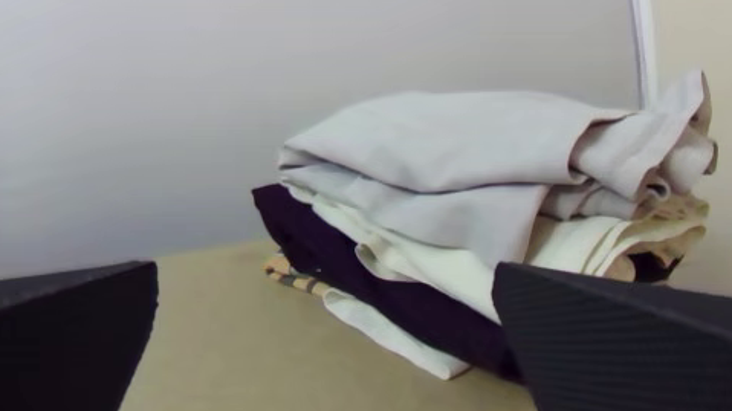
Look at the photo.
the spot at (616, 335) compared to the spot at (249, 147), nearer	The spot at (616, 335).
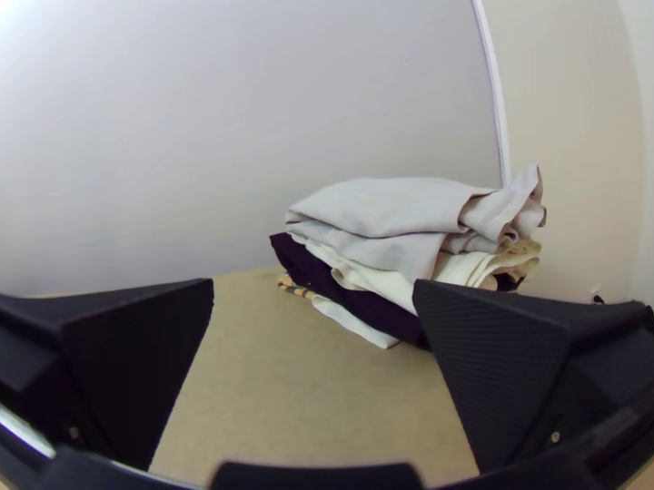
the spot at (279, 415) compared to the spot at (540, 155), nearer	The spot at (279, 415).
